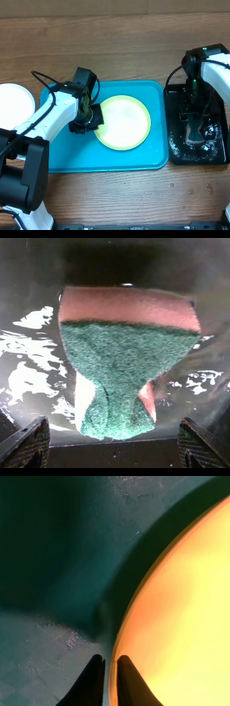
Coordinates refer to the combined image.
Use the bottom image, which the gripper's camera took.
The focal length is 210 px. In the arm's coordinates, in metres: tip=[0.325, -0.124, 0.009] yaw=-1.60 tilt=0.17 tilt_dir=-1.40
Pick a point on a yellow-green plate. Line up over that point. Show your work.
Yellow-green plate: at (212, 591)
Spot straight below the gripper: (105, 645)
Error right in the image ≈ 0.054 m
Error up in the image ≈ 0.029 m
Image right, in the arm's axes = (cos(yaw), sin(yaw)) = (cos(-1.60), sin(-1.60)) = (-0.029, -1.000)
Image up, in the arm's axes = (-sin(yaw), cos(yaw)) = (1.000, -0.029)
Move = error right × image right + error up × image up = 0.054 × (-0.029, -1.000) + 0.029 × (1.000, -0.029) = (0.027, -0.055) m
Target = tip + move = (0.325, -0.124) + (0.027, -0.055) = (0.352, -0.179) m
Length of the move = √(0.027² + (-0.055)²) = 0.061 m
Already lined up (within 0.02 m)? 0.061 ≥ 0.02, so no
